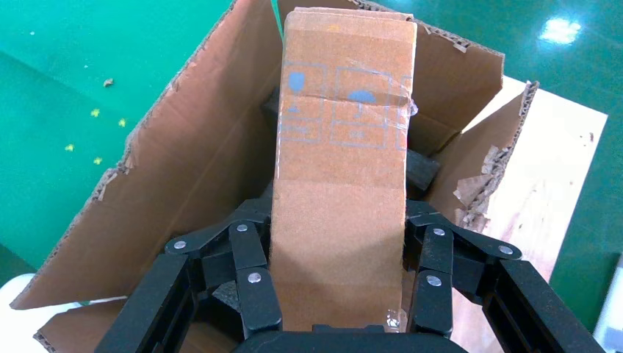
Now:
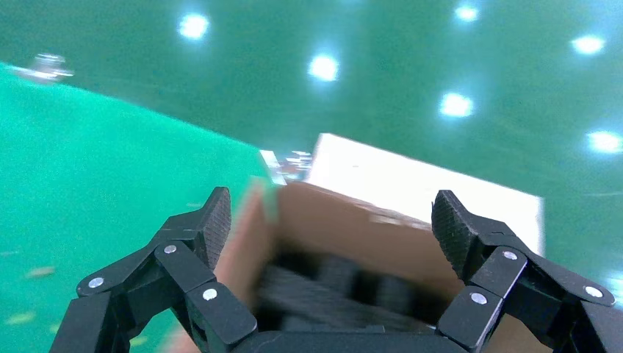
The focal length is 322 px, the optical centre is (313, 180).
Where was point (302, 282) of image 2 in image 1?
hidden
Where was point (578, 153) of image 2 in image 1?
out of view
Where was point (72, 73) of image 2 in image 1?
out of view
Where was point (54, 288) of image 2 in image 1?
[119, 98]
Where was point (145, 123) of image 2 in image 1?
out of view
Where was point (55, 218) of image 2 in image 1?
[121, 46]
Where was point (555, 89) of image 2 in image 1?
out of view
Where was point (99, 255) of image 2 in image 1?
[151, 78]
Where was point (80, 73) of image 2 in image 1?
out of view
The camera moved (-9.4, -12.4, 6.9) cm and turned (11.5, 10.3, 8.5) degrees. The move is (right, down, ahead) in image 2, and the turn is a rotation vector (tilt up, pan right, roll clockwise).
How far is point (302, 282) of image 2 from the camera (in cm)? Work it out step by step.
Same point in image 1: hidden, so can't triangulate
Depth ~ 39.1 cm
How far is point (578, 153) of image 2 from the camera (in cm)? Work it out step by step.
Same point in image 1: out of view, so can't triangulate
Depth ~ 54.3 cm
